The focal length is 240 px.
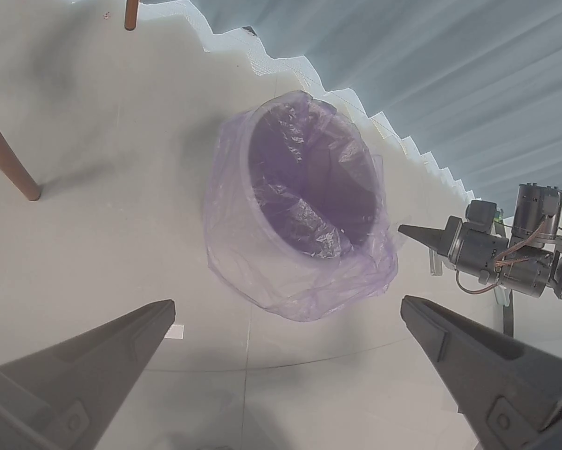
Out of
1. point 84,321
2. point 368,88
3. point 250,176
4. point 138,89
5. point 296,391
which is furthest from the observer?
point 368,88

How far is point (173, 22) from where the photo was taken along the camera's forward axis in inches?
17.84

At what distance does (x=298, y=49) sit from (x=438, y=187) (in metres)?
0.962

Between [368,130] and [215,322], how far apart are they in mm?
782

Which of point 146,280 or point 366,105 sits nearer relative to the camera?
point 146,280

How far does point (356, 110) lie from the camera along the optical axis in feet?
2.608

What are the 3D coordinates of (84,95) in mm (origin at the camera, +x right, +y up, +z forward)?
(-381, 230, 339)

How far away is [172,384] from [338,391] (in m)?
0.397

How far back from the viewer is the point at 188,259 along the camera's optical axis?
0.421 m

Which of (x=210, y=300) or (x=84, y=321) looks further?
(x=210, y=300)

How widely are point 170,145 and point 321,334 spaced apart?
1.728 ft

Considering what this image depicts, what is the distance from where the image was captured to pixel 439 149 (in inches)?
36.29

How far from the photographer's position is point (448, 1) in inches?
12.44

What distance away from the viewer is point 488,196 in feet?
4.312

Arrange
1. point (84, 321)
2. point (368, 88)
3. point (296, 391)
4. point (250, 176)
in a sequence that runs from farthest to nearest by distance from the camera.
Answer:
point (368, 88), point (296, 391), point (84, 321), point (250, 176)

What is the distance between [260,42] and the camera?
0.605 meters

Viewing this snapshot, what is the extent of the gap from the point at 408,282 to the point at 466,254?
0.556 metres

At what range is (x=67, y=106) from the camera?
1.051 feet

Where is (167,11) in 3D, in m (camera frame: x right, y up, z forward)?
(-0.306, 0.546, 0.446)

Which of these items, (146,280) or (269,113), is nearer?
(269,113)

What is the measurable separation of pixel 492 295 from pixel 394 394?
4.695ft

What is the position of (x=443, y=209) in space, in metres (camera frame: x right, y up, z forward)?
(0.805, 0.052, 1.065)

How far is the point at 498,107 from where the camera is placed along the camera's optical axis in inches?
24.52
